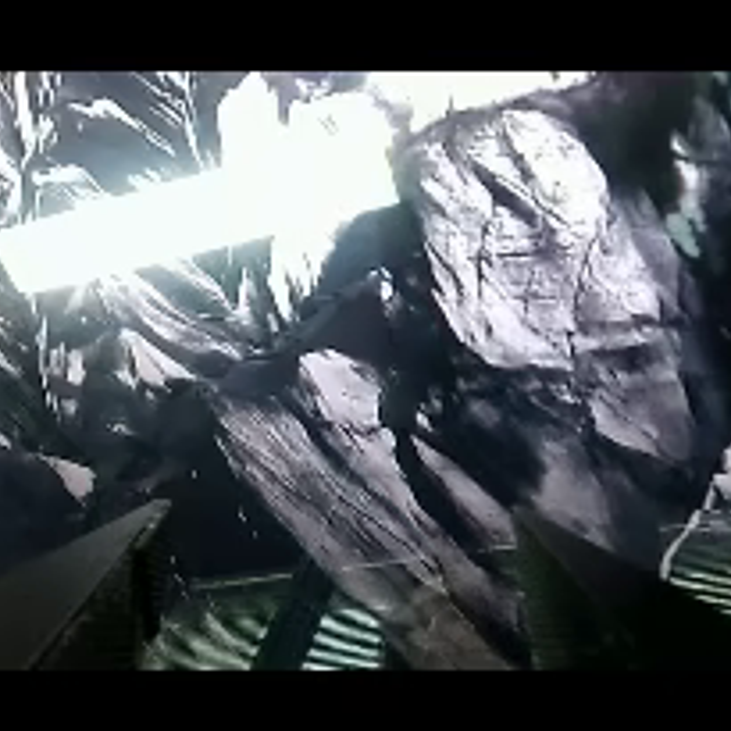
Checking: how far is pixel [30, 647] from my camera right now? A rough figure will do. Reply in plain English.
The camera is separated from pixel [30, 647] by 4 inches.
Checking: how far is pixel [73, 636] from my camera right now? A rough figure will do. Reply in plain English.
The camera is separated from pixel [73, 636] by 5 inches.
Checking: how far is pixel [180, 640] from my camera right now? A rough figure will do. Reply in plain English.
The camera is separated from pixel [180, 640] by 14 inches.
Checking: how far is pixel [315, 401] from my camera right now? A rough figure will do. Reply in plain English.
The camera is separated from pixel [315, 401] by 12 inches.
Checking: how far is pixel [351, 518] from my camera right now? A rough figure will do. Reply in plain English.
The camera is separated from pixel [351, 518] by 12 inches.
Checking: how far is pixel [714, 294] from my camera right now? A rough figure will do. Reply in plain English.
The camera is separated from pixel [714, 294] by 10 inches.
